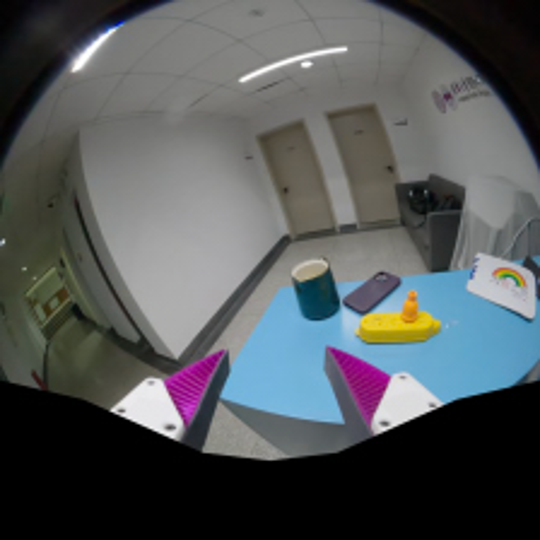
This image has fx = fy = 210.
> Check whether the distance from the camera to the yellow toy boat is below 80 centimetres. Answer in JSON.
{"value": true}
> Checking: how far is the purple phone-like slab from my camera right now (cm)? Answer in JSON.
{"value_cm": 47.9}
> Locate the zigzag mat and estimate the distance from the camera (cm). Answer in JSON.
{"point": null, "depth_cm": null}
